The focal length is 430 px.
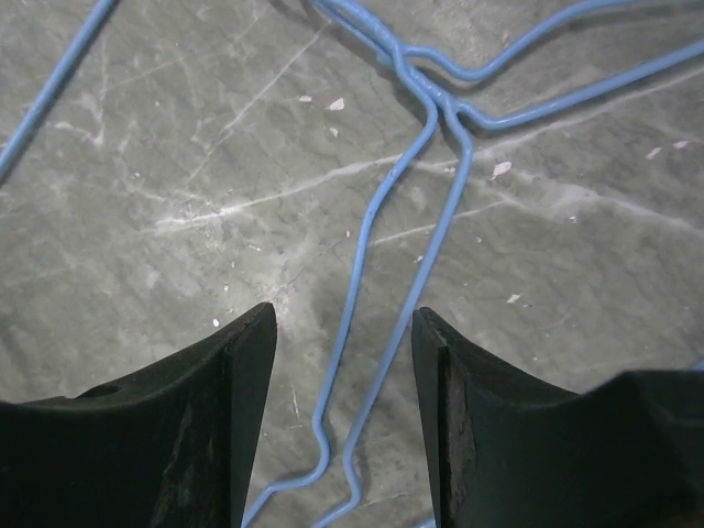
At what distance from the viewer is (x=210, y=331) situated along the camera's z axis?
184mm

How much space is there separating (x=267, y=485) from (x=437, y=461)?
0.358ft

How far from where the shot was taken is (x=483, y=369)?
88mm

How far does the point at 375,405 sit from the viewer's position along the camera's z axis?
17.5 centimetres

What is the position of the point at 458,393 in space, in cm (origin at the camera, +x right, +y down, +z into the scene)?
(1.9, 2.5, 8.3)

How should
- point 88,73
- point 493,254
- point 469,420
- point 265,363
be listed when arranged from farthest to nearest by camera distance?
1. point 88,73
2. point 493,254
3. point 265,363
4. point 469,420

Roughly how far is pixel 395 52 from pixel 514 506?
15.0cm

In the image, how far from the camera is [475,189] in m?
0.16

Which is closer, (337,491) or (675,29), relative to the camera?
(675,29)

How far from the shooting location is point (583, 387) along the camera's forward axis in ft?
0.53

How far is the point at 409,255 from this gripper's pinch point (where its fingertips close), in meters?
0.04

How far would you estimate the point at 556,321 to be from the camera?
16.2 centimetres

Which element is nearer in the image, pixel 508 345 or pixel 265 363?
pixel 265 363

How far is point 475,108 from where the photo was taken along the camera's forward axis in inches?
6.29

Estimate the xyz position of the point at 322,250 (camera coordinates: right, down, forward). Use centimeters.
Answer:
(-1.5, -0.4, 17.4)

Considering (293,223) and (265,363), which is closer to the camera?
(265,363)

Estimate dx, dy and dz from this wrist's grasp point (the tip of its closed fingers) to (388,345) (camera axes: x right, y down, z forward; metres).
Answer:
(0.014, 0.017, 0.023)

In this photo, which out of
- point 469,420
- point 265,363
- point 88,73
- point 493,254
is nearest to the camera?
point 469,420

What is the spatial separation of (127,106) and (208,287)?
8.5 centimetres

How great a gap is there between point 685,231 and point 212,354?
16.2cm

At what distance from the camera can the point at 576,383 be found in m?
0.16

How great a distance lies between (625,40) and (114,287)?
0.736 ft

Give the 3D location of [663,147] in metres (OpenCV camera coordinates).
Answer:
(0.108, -0.040, 0.152)

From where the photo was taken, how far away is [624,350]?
0.520 feet

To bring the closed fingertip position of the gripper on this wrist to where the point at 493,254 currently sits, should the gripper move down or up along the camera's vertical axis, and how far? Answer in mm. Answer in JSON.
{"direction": "up", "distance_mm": 19}

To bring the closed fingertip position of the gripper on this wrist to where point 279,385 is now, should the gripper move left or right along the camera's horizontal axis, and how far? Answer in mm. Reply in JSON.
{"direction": "left", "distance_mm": 30}

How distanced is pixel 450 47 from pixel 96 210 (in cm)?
16.3
